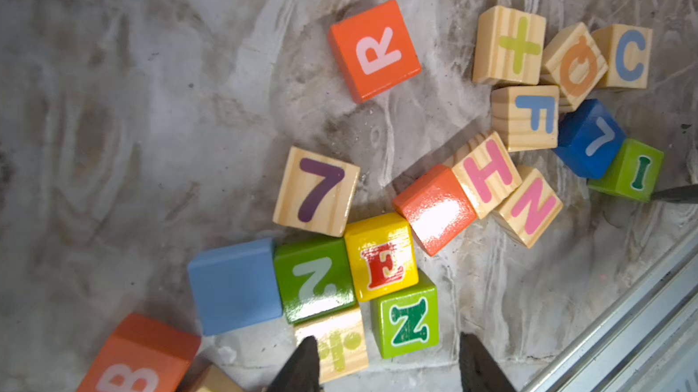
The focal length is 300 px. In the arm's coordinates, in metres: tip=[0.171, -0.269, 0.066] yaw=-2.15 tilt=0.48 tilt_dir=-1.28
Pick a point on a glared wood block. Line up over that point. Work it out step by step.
Glared wood block: at (511, 31)
Where the gripper would land: (367, 296)
Error right in the image ≈ 0.069 m
Error up in the image ≈ 0.111 m
Image right, in the arm's axes = (cos(yaw), sin(yaw)) = (cos(-2.15), sin(-2.15)) = (-0.547, -0.837)
Image up, in the arm's axes = (-sin(yaw), cos(yaw)) = (0.837, -0.547)
Move = error right * image right + error up * image up = 0.069 * (-0.547, -0.837) + 0.111 * (0.837, -0.547) = (0.055, -0.118) m
Goal = tip + move = (0.171, -0.269) + (0.055, -0.118) = (0.226, -0.387) m
Distance to move = sqrt(0.055^2 + (-0.118)^2) = 0.130 m
Lined up before the move (within 0.02 m)? 0.130 >= 0.02, so no
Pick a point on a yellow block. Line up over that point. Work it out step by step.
Yellow block: at (379, 239)
Where the gripper would land: (367, 296)
Error right in the image ≈ 0.005 m
Error up in the image ≈ 0.024 m
Image right, in the arm's axes = (cos(yaw), sin(yaw)) = (cos(-2.15), sin(-2.15)) = (-0.547, -0.837)
Image up, in the arm's axes = (-sin(yaw), cos(yaw)) = (0.837, -0.547)
Move = error right * image right + error up * image up = 0.005 * (-0.547, -0.837) + 0.024 * (0.837, -0.547) = (0.017, -0.017) m
Goal = tip + move = (0.171, -0.269) + (0.017, -0.017) = (0.188, -0.286) m
Distance to move = sqrt(0.017^2 + (-0.017)^2) = 0.024 m
Lined up before the move (within 0.02 m)? 0.024 >= 0.02, so no
